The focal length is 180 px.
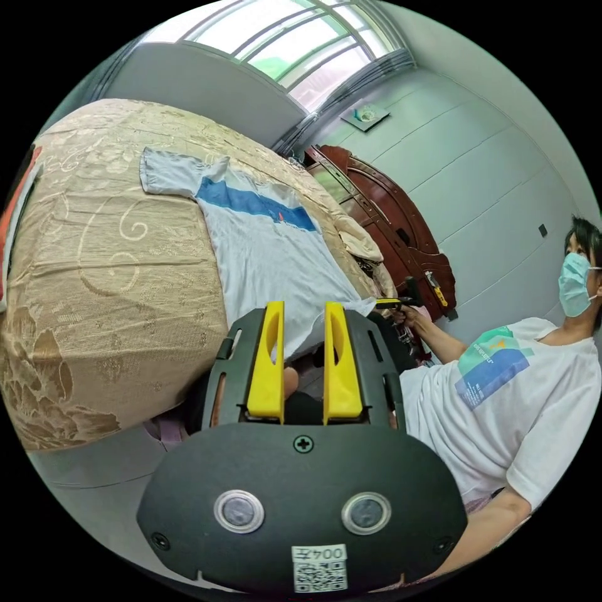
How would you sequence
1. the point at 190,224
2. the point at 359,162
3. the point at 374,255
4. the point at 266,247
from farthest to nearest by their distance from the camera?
the point at 359,162
the point at 374,255
the point at 266,247
the point at 190,224

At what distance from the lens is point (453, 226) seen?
1440 millimetres

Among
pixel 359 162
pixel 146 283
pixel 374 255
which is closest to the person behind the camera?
pixel 146 283

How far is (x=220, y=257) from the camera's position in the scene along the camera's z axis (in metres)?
0.399

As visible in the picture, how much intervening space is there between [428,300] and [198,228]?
1.933m

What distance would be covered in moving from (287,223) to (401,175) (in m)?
2.073

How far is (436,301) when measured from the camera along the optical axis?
1.504m

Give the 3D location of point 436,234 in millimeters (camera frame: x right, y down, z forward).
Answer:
(1519, -833, 1589)

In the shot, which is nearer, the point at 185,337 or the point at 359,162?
the point at 185,337

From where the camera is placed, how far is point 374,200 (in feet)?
6.037

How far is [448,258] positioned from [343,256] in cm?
140.3

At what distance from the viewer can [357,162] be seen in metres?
1.960

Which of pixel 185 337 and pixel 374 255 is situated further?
pixel 374 255

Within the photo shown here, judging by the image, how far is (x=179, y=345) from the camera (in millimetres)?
253

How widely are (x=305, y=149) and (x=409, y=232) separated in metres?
2.381

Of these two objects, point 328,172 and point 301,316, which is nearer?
point 301,316

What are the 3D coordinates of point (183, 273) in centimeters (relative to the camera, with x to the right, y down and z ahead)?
(-24.6, -6.8, 31.1)

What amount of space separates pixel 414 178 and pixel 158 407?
9.198 feet

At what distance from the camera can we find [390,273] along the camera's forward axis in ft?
5.581

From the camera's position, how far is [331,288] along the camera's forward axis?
742mm

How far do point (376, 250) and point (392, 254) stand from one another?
0.441m

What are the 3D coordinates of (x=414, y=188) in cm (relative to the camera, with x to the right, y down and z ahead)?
(137.5, -146.4, 163.6)

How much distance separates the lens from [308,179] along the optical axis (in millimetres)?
1930
